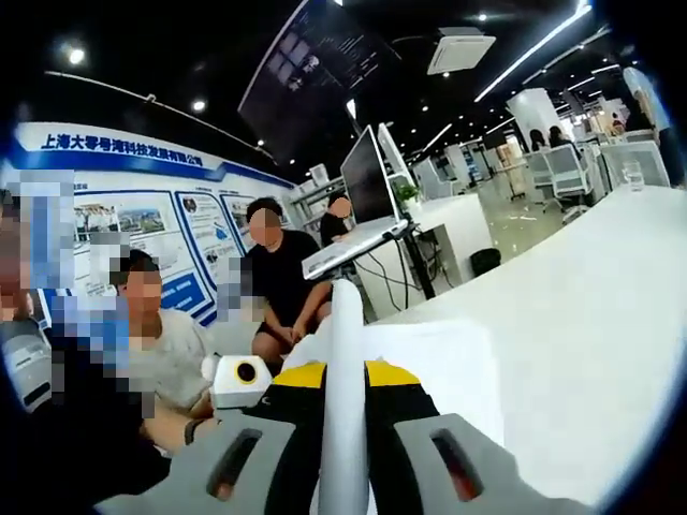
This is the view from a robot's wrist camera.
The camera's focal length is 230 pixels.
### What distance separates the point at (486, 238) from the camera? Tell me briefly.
Maybe 166 centimeters.

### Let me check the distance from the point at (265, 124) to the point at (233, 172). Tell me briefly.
approx 256 centimeters

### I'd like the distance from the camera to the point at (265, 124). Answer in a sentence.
Its depth is about 69 centimeters.

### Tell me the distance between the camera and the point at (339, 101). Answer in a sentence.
The depth is 50 centimeters.

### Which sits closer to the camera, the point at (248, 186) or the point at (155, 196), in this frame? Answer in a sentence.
The point at (155, 196) is closer to the camera.

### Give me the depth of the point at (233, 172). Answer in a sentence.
I'd say 277 centimeters.

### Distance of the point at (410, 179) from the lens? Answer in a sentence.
It's 288 centimeters away.

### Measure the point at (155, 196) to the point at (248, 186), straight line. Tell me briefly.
About 191 centimeters apart.

